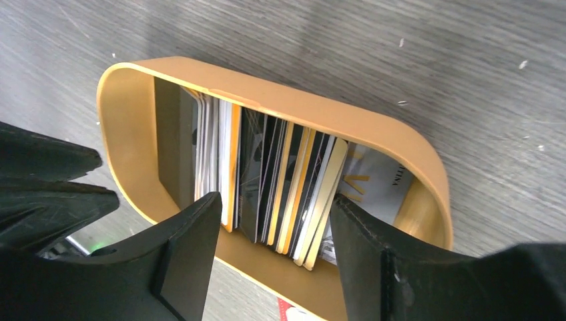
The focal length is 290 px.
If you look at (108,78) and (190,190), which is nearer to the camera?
(108,78)

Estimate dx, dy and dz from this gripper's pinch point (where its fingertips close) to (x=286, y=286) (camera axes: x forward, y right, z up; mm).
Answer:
(7, 6, -48)

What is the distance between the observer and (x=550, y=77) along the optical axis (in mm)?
101

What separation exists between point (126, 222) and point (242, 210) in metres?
0.194

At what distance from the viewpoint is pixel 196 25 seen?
0.162 m

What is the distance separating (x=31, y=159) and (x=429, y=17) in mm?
202

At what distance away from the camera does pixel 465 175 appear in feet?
0.418

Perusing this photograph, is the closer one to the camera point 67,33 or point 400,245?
point 400,245

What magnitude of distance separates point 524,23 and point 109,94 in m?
0.191

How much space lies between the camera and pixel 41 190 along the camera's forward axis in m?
0.132

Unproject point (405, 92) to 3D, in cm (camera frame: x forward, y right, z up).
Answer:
(12.5, 5.5, 3.1)

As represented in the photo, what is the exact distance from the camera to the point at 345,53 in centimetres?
13.1

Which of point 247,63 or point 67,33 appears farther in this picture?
point 67,33

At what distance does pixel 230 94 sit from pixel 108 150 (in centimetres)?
10.4

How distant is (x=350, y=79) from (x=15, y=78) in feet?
1.110

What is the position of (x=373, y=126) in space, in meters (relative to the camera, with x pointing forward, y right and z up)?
(0.113, 0.037, 0.015)

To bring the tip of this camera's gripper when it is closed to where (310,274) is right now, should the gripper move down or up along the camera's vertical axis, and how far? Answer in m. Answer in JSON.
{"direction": "down", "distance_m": 0.044}

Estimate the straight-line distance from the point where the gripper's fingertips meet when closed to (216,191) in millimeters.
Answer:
31

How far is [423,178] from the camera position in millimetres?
93

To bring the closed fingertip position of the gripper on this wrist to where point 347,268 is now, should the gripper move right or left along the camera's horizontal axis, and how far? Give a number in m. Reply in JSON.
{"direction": "right", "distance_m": 0.030}

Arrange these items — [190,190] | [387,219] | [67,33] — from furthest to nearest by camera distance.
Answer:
[67,33] → [190,190] → [387,219]

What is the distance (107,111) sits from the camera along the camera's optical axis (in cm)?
16.6

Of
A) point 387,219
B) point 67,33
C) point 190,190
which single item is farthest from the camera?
point 67,33

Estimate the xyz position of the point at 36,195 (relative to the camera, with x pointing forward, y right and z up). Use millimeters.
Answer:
(131, -112, -14)

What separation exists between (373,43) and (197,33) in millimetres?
99

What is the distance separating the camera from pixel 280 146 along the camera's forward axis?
138mm

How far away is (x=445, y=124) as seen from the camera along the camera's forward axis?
0.404 feet
